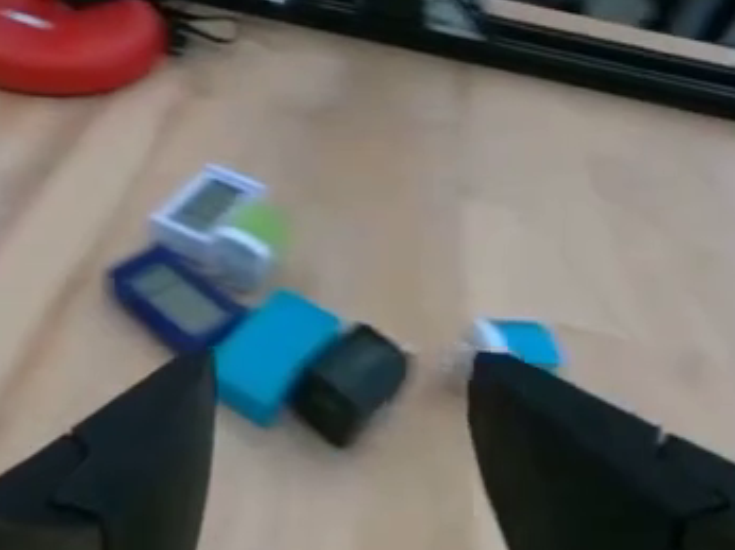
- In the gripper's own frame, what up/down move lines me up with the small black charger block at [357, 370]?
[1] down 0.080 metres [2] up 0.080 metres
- [1] down 0.080 metres
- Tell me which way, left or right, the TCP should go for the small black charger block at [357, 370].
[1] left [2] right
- [2] right
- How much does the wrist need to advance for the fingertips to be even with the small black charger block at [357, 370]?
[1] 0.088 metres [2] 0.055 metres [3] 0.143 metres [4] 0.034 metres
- [3] 0.143 metres
